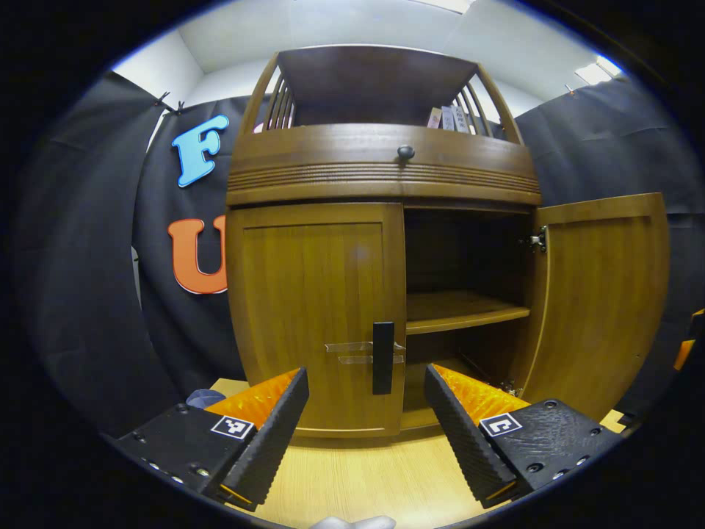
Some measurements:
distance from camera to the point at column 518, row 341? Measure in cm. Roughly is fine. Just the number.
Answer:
37
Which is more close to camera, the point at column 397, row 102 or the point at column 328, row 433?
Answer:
point at column 328, row 433
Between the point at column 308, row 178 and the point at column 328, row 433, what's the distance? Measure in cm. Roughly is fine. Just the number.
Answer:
51
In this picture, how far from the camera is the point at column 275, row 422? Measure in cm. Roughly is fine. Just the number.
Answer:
8
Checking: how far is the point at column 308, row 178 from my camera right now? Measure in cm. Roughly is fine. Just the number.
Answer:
31
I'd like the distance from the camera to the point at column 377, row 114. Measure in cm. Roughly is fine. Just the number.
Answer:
64
